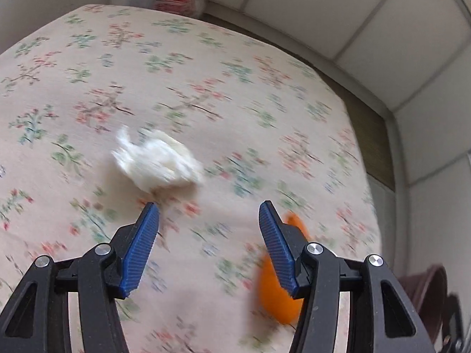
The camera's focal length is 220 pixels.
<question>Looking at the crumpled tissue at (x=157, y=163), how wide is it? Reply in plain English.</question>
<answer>roughly 0.046 m</answer>
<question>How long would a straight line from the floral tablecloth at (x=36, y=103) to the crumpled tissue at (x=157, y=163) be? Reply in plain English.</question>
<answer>roughly 0.150 m</answer>
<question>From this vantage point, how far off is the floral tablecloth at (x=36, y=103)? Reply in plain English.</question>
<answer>Approximately 0.163 m.</answer>
